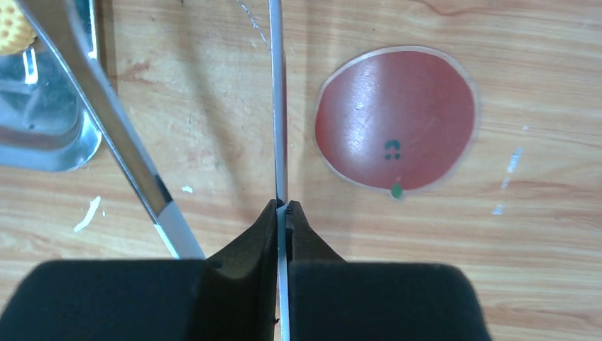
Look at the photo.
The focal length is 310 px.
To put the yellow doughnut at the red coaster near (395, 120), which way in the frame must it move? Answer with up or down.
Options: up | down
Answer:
down
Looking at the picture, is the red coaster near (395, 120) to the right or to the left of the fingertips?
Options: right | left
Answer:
right
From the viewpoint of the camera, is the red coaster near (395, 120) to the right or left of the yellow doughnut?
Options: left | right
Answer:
right
